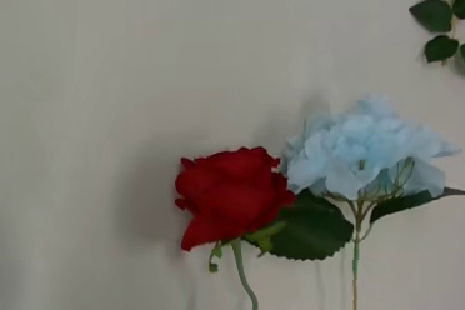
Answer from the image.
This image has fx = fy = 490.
Q: Suppose each object is pasted where the other one was. Is the blue flower at x=370, y=148 now to the right or left of the red rose at x=239, y=193?
A: left
Q: Would a left-to-right scan of this photo reach the red rose at x=239, y=193 before the blue flower at x=370, y=148?
A: yes
